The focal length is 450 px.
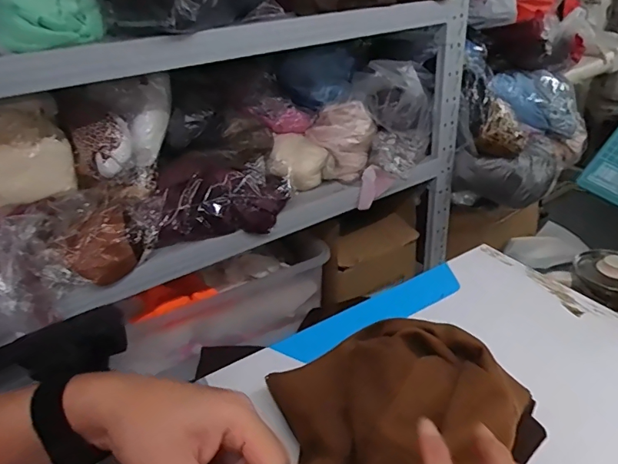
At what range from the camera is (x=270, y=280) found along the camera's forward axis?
4.254 ft

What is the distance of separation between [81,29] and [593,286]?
1.057m

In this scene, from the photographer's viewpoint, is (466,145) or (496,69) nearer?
(466,145)

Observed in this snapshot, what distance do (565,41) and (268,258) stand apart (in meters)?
1.295

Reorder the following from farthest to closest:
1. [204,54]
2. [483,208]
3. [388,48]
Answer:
[483,208], [388,48], [204,54]

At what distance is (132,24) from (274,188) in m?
0.462

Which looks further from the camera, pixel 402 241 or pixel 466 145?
pixel 402 241

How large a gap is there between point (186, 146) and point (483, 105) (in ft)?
2.885

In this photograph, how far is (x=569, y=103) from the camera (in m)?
1.548

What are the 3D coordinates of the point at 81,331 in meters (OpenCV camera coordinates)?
(-0.157, 0.069, 0.310)

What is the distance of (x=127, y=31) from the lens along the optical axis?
2.824ft

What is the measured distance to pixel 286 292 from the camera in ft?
4.408

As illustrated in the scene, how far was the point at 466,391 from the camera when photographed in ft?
1.350

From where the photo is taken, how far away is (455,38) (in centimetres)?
125.4

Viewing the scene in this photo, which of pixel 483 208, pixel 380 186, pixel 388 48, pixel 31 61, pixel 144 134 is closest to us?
pixel 31 61

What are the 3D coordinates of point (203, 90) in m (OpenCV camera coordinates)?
(-0.263, -0.353, 1.115)

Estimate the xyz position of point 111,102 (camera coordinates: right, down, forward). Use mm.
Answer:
(-438, -286, 989)

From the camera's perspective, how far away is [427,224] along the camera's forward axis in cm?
152.1

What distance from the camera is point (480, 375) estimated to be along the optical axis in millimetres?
429

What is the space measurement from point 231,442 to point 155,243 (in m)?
0.786

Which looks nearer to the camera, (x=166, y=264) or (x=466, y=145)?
(x=166, y=264)

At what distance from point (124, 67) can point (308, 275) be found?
77.2 cm

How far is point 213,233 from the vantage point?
1066 mm
